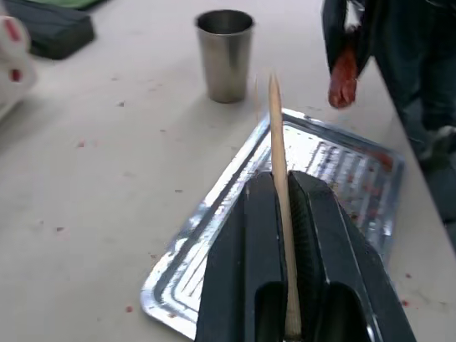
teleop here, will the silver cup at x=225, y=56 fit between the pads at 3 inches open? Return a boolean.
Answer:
true
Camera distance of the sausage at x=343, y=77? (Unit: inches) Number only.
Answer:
9.4
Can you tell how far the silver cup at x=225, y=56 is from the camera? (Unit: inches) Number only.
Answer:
12.5
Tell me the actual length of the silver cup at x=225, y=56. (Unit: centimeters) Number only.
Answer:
9.5
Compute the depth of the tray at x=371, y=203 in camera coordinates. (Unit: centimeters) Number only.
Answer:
24.8
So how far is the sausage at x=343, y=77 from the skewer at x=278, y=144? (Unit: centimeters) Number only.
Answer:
14.7
